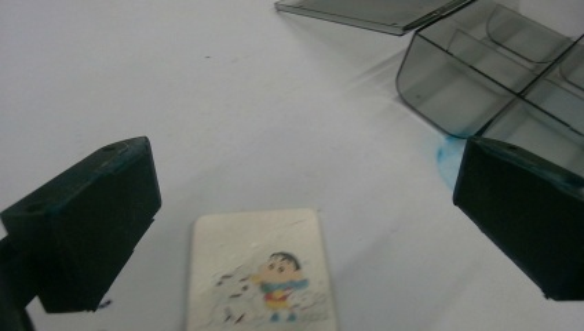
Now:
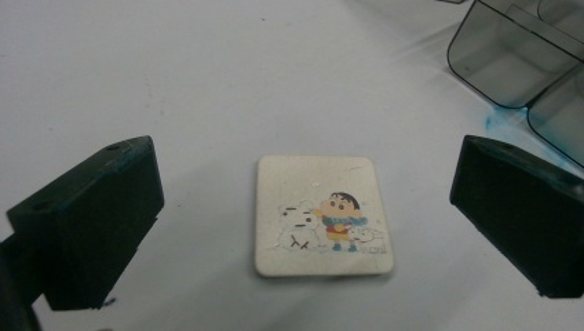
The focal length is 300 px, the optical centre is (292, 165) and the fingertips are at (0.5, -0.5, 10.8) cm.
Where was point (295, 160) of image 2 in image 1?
[233, 219]
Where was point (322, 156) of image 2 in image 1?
[263, 211]
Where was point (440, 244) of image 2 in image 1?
[387, 300]
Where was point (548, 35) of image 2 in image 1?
[486, 64]
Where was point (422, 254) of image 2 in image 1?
[368, 314]
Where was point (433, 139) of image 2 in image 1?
[382, 179]
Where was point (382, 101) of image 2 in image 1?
[330, 140]
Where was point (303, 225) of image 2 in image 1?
[239, 295]
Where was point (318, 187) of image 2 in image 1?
[256, 248]
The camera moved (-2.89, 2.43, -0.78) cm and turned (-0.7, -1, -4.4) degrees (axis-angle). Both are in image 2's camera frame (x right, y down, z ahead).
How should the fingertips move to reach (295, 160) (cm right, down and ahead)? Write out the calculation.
In image 1: (233, 219)
Lens distortion: small
Corrected for the turn = (233, 219) rotated by (0.7, 1, 4.4) degrees = (235, 211)
Shift in x = 235 − 295 = -60 px
Pixels from centre = 235 − 292 = -57 px
Depth = (focal length × move right − pixels from centre × move ahead) / shift = (300 × (-2.89) − (-57) × (-0.78)) / (-60) = (-867 − 44.46) / (-60) = -911.46 / (-60) = 15.2 cm
Right of the camera = (x − centre x) × depth / focal length = (295 − 292) × 15.2 / 300 = 0.2 cm
Down from the camera = (y − centre y) × depth / focal length = (160 − 165) × 15.2 / 300 = -0.3 cm
From the fingertips = (right, down, depth) − fingertips = (0.2, -0.3, 15.2) − (0.5, -0.5, 10.8) = (-0.3, 0.2, 4.4) cm
Would the fingertips close on that exact spot? no
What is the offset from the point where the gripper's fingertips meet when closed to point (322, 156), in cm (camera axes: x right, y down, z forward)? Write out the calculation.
In image 1: (263, 211)
Lens distortion: small
Corrected for the turn = (263, 211) rotated by (0.7, 1, 4.4) degrees = (265, 205)
Shift in x = 265 − 322 = -57 px
Pixels from centre = 265 − 292 = -27 px
Depth = (focal length × move right − pixels from centre × move ahead) / shift = (300 × (-2.89) − (-27) × (-0.78)) / (-57) = (-867 − 21.06) / (-57) = -888.06 / (-57) = 15.6 cm
Right of the camera = (x − centre x) × depth / focal length = (322 − 292) × 15.6 / 300 = 1.6 cm
Down from the camera = (y − centre y) × depth / focal length = (156 − 165) × 15.6 / 300 = -0.5 cm
From the fingertips = (right, down, depth) − fingertips = (1.6, -0.5, 15.6) − (0.5, -0.5, 10.8) = (1.1, 0.0, 4.8) cm
Would the fingertips close on that exact spot? no
